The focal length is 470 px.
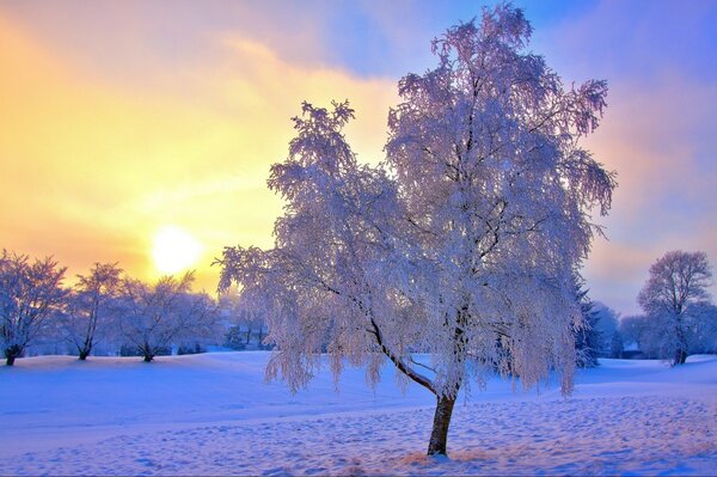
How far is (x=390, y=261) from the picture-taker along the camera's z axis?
7.11 m

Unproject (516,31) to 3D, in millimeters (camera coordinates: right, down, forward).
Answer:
(2924, -3817, 8719)

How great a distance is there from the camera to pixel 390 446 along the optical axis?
410 inches

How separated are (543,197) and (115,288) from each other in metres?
28.7

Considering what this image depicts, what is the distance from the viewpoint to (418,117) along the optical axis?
897 centimetres

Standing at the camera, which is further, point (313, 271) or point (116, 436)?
point (116, 436)

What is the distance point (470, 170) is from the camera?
28.1ft

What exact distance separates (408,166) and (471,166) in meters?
1.15

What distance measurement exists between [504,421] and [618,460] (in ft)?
21.1

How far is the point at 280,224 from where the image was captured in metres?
8.21

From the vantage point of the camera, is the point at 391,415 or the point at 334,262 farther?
the point at 391,415

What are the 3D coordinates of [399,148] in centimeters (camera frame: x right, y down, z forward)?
(75, -163, 856)

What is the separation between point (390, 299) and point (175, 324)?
25637mm

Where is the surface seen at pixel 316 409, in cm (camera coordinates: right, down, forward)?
(-173, 696, 1922)

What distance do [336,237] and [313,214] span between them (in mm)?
546

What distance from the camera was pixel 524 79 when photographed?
8445 mm

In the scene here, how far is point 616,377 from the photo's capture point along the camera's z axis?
35.3 metres

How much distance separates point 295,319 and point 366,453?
349 cm

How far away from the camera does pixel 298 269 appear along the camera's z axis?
8141 mm

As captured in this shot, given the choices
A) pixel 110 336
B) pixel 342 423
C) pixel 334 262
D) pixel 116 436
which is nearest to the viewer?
pixel 334 262

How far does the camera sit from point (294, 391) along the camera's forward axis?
8.62 metres

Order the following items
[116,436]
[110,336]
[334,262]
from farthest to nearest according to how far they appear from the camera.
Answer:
[110,336], [116,436], [334,262]

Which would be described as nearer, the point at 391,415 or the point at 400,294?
the point at 400,294
